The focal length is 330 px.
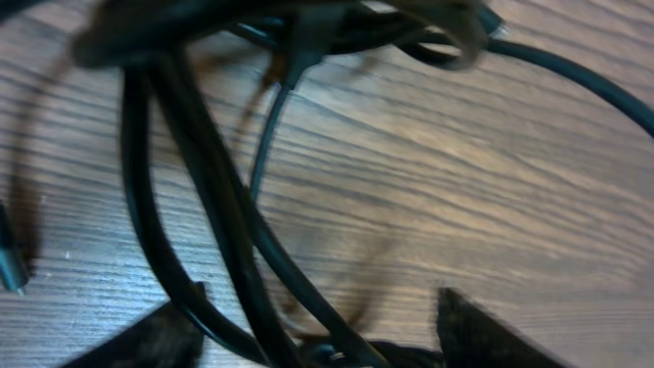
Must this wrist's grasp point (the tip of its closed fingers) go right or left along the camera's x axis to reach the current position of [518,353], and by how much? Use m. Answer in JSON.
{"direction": "right", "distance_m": 0.036}

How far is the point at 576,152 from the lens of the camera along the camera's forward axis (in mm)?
192

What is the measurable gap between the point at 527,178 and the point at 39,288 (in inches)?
9.21

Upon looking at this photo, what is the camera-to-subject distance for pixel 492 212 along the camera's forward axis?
0.606ft

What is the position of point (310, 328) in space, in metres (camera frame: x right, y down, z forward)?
(-0.009, 0.073, 0.169)

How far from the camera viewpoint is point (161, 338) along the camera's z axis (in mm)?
67

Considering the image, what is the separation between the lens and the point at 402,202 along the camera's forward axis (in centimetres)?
16.4

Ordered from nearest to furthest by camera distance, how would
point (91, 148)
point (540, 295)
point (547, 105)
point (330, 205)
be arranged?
1. point (91, 148)
2. point (330, 205)
3. point (547, 105)
4. point (540, 295)

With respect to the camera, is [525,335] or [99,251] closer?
[99,251]

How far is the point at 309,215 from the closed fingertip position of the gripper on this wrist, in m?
0.06

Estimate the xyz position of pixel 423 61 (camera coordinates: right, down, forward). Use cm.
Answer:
(4.2, -5.4, 14.5)

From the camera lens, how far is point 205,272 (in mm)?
143

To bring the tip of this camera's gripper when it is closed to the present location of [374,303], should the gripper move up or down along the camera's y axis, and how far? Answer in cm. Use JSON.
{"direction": "down", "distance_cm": 3.0}

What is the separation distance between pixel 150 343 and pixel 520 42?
18.6 cm

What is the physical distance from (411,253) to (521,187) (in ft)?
0.24

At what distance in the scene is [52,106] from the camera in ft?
0.36

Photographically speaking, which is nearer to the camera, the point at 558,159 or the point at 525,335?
the point at 558,159

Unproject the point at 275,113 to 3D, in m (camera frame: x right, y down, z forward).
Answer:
(-0.021, -0.028, 0.131)

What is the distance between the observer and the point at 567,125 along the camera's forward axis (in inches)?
7.22

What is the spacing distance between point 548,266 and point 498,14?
16.1cm

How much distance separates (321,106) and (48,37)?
0.305ft

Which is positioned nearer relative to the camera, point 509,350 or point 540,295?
point 509,350

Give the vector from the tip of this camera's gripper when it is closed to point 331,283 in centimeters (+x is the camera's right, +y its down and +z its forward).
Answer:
(0.3, 1.6, 7.0)

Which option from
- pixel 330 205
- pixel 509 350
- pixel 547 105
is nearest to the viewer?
pixel 509 350

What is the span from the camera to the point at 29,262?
0.12 meters

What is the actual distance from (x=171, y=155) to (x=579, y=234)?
0.24 meters

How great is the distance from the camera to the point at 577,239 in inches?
8.51
